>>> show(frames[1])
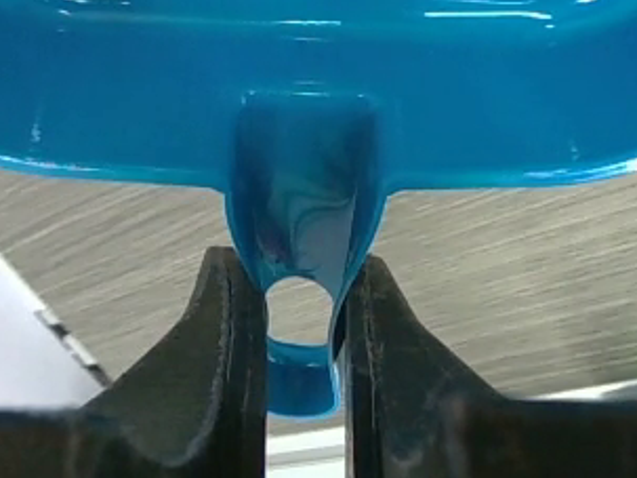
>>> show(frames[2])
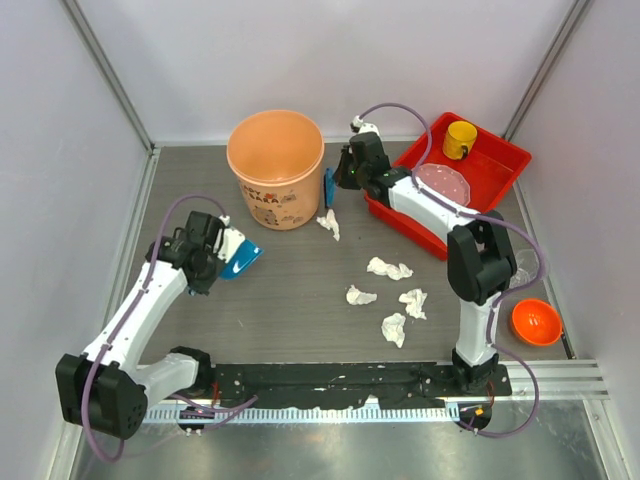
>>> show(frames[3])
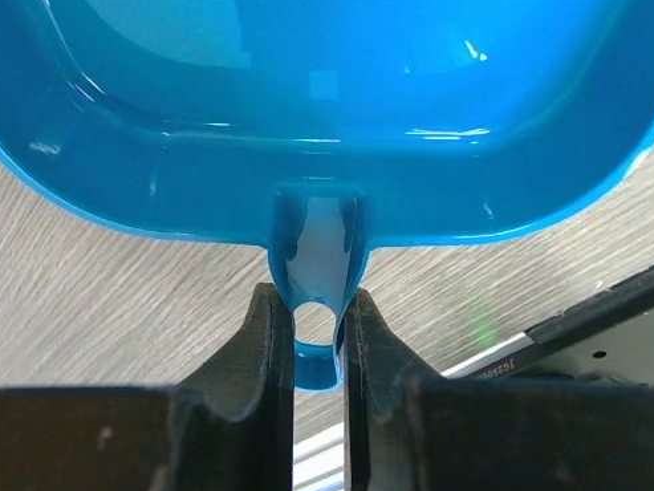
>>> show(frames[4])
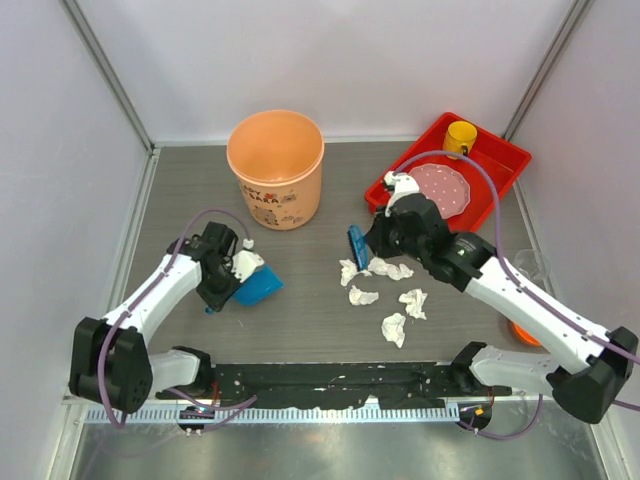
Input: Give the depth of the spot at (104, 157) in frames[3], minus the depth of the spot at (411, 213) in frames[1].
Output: -0.177 m
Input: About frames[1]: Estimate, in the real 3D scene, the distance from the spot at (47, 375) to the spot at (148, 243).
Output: ~0.161 m
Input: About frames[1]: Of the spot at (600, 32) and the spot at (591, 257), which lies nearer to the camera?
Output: The spot at (600, 32)
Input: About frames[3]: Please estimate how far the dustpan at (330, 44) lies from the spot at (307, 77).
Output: ~0.008 m
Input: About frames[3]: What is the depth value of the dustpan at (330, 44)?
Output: ~0.102 m
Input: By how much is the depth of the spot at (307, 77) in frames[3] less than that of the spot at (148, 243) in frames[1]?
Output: 0.225 m
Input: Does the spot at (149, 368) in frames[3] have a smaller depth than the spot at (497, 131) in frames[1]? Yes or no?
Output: No
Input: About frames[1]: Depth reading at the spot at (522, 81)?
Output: ~0.104 m
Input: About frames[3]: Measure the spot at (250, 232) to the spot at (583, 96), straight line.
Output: ~0.070 m
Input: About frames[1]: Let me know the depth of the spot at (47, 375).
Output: ~0.453 m
